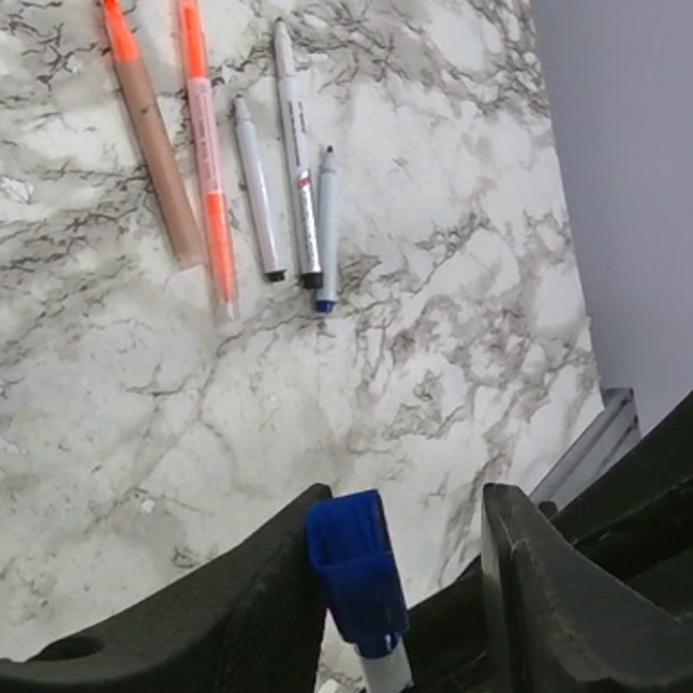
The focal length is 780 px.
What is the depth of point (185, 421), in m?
0.322
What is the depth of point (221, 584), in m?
0.093
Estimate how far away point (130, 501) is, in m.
0.298
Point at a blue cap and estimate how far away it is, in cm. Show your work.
Pixel: (345, 519)
Opposite edges: (324, 585), (395, 568)
Apparent size = √((395 - 324)² + (585 - 568)²) = 73 px
Physical size ≈ 1.1 cm
Distance from the camera = focal length × physical size / apparent size = 780 × 1.1 / 73 = 11.8 cm
